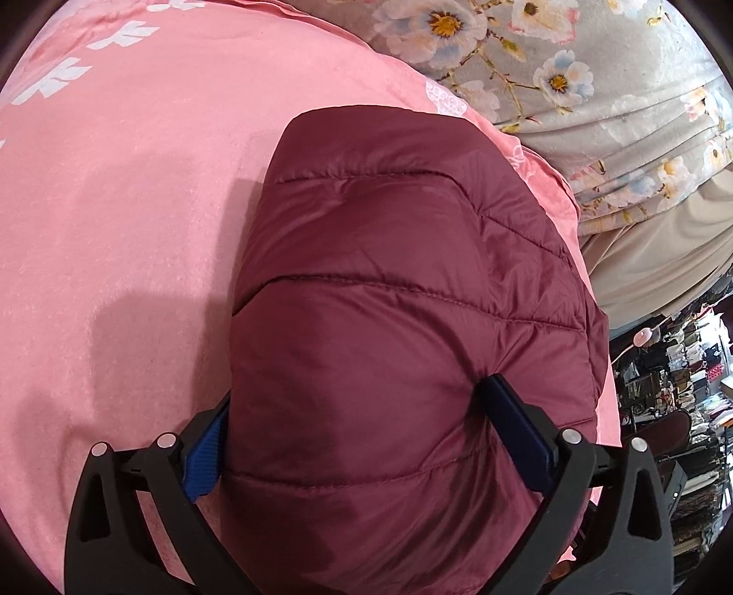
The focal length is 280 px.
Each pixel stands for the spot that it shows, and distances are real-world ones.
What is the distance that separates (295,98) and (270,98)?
0.094ft

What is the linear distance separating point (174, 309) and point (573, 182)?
959 mm

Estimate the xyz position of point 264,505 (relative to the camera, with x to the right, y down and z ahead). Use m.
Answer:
(-0.032, 0.066, 0.067)

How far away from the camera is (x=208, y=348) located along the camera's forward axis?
0.113m

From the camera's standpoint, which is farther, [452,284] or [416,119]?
[416,119]

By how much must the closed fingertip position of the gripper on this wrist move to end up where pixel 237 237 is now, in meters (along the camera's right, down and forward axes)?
(-0.073, -0.069, 0.015)

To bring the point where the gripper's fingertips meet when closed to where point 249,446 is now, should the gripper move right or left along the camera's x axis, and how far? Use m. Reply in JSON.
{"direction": "left", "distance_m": 0.037}

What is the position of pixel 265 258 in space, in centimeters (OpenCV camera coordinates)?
(-3.8, -1.4, 10.1)

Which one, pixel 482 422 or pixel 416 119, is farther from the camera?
pixel 416 119

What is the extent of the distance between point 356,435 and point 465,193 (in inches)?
4.47

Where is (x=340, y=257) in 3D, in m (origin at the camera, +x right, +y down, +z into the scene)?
(-0.008, -0.013, 0.092)

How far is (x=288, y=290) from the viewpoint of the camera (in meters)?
0.090

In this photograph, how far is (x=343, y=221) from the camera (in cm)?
10.1

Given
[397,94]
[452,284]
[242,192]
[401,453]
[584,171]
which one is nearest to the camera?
[401,453]

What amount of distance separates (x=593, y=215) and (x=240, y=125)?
94.2cm

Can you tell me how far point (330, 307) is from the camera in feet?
0.279

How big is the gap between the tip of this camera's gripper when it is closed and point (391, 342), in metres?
0.049

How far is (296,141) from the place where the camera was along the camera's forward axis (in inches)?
4.95

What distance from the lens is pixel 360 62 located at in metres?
0.339

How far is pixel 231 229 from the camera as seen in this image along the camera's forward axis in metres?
0.145

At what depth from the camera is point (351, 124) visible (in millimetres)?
126

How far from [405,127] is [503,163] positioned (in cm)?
6.4

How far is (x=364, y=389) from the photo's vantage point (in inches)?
3.15

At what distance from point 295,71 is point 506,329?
357 millimetres

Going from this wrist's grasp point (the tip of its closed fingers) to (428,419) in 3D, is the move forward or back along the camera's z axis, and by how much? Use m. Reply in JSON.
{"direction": "back", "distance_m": 0.043}

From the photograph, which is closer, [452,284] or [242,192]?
[452,284]

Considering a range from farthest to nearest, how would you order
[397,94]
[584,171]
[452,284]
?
[584,171] > [397,94] > [452,284]
